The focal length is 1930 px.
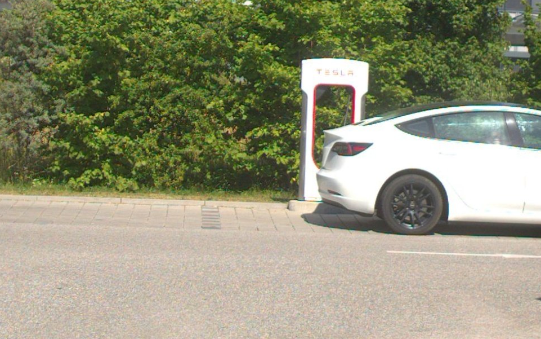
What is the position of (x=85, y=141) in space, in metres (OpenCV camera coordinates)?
(-2.42, -0.36, 25.15)

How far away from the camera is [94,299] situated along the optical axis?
38.7 ft

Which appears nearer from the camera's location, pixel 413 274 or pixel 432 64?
pixel 413 274

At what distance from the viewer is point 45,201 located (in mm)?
22808

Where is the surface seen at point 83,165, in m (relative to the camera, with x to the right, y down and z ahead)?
(-2.49, -0.05, 25.61)

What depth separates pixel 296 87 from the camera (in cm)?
2533

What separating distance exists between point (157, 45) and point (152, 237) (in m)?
7.49

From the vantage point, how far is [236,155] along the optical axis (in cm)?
2525

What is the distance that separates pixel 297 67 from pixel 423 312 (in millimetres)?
13543

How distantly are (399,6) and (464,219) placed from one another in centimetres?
523

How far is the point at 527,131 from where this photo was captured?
68.2ft

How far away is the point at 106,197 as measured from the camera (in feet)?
75.9

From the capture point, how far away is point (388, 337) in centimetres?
1041

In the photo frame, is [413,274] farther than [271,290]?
Yes

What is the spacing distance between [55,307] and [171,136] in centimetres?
1400

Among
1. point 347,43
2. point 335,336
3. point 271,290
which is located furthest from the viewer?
point 347,43

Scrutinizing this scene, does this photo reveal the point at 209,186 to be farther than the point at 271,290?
Yes

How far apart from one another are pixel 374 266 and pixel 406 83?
34.9ft

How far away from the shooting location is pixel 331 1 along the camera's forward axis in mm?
25299

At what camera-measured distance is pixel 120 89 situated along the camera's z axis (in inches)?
997

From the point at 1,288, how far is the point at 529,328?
3.34 metres

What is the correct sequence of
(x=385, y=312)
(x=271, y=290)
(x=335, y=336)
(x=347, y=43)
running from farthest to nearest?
1. (x=347, y=43)
2. (x=271, y=290)
3. (x=385, y=312)
4. (x=335, y=336)

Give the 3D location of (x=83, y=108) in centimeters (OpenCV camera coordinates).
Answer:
(-246, -79, 2520)
